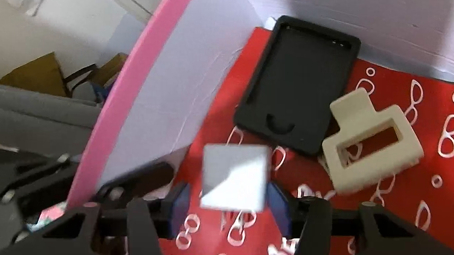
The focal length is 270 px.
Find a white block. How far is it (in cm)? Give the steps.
Pixel: (234, 177)
Edges: (202, 175), (269, 179)
Size in the image = √((269 − 202)² + (179 − 175)²) = 67 px
Physical size ≈ 3.9 cm
Depth = focal length × physical size / size in the image = 270 × 3.9 / 67 = 15.7 cm
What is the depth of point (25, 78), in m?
0.683
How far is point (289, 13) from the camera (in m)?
0.170
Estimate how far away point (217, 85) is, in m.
0.188
